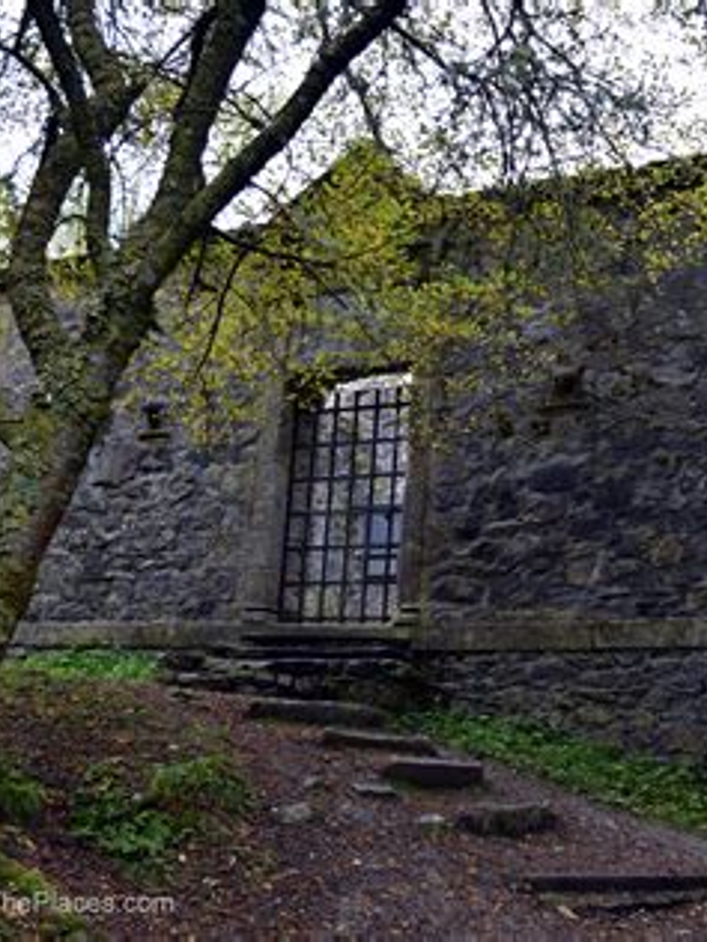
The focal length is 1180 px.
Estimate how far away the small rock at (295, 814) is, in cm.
536.5
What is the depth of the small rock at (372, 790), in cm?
598.4
